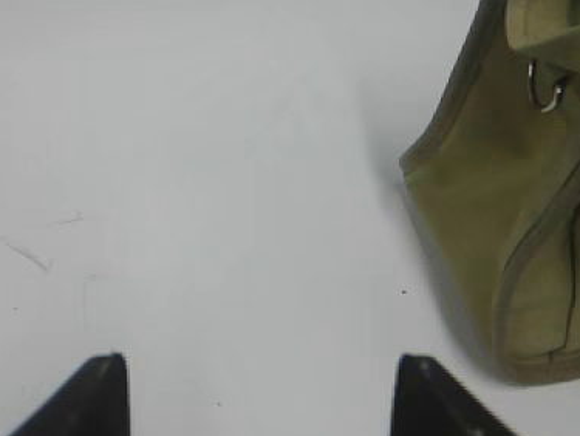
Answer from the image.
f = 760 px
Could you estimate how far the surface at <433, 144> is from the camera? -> Approximately 17.0 in
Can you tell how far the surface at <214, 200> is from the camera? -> Approximately 18.5 in
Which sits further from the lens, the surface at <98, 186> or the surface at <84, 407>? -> The surface at <98, 186>
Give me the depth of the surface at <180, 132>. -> Approximately 20.1 in
